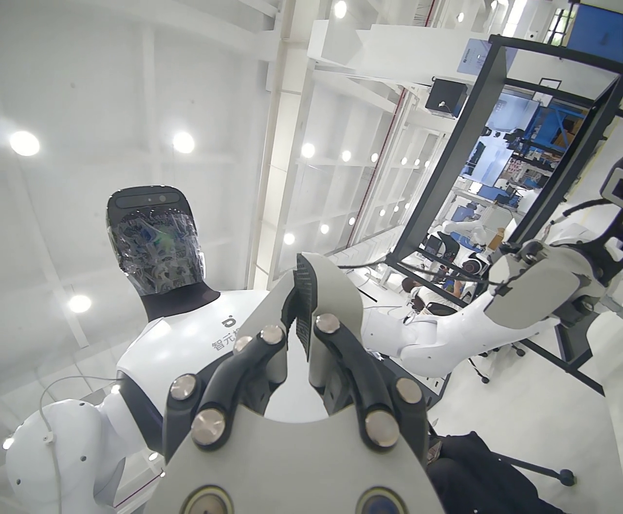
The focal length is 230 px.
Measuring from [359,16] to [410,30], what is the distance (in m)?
0.79

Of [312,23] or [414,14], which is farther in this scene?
[414,14]

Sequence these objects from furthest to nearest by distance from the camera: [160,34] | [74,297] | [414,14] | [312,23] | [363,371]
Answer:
[414,14] → [74,297] → [312,23] → [160,34] → [363,371]

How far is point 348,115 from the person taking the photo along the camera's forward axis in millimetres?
3592

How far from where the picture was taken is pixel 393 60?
246.0 cm

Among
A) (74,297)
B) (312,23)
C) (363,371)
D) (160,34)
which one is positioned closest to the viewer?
(363,371)

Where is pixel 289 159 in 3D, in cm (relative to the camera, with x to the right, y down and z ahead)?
(-22.5, -117.2, 297.1)

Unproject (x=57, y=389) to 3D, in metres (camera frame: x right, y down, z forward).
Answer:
(-3.181, 1.737, 2.721)

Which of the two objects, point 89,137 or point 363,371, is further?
point 89,137

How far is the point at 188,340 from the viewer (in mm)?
312

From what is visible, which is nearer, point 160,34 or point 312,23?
point 160,34

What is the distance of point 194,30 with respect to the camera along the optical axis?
213.7 cm

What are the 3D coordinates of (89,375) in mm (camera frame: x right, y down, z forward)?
(-2939, 1654, 2990)

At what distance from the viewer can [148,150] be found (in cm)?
251.5

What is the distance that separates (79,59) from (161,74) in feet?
2.17

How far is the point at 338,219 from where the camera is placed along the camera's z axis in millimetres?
4992

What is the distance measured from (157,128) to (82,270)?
6.223 ft

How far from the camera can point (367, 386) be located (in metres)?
0.06

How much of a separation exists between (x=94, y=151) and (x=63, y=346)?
2.48 meters

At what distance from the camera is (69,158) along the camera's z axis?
209.4cm

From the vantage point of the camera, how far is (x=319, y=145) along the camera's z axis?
353.0 centimetres

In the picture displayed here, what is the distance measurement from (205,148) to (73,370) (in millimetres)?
3370

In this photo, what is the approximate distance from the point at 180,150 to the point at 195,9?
1.35 m
